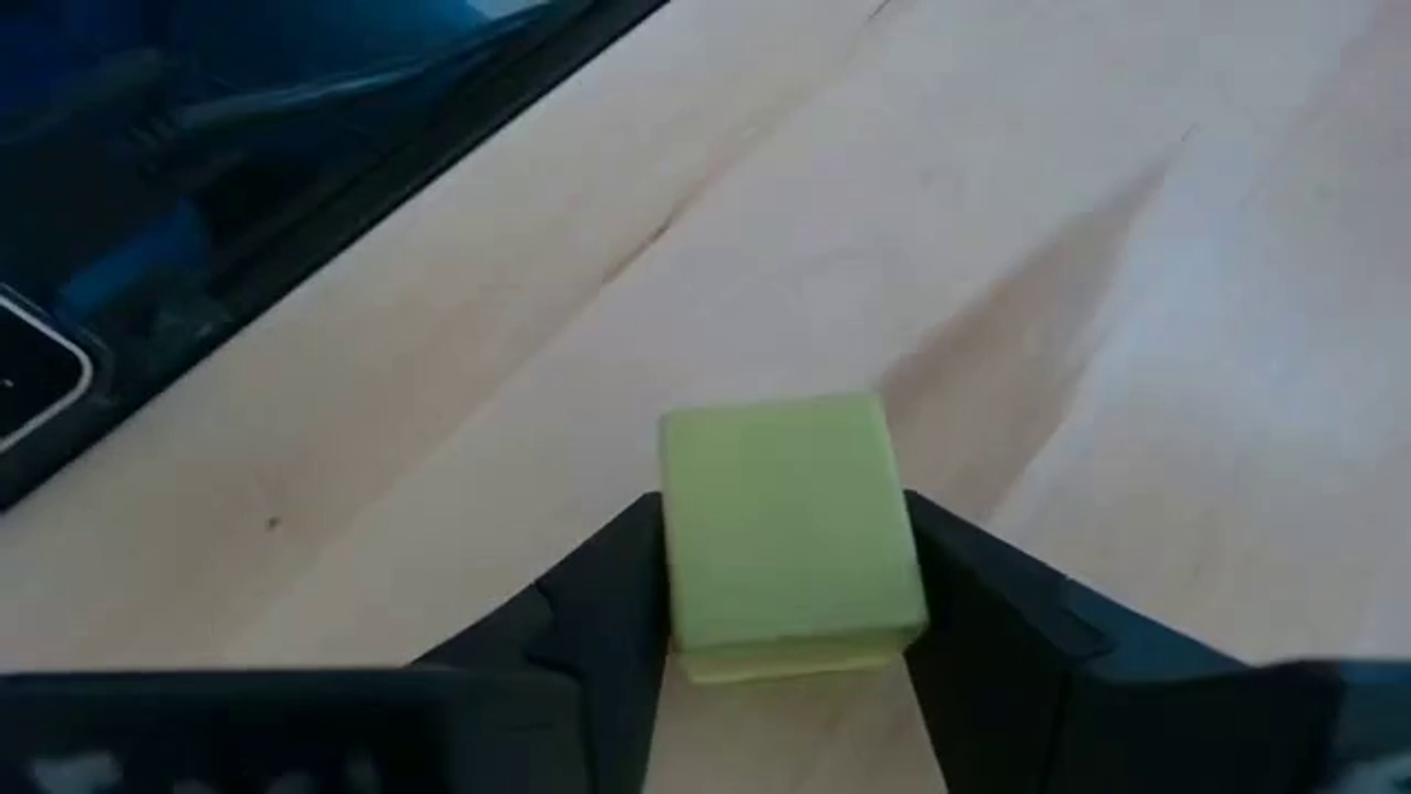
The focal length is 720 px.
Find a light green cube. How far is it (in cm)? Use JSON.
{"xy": [790, 548], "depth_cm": 8.8}
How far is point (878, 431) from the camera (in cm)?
9.5
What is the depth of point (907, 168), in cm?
15.3
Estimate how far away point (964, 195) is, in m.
0.15
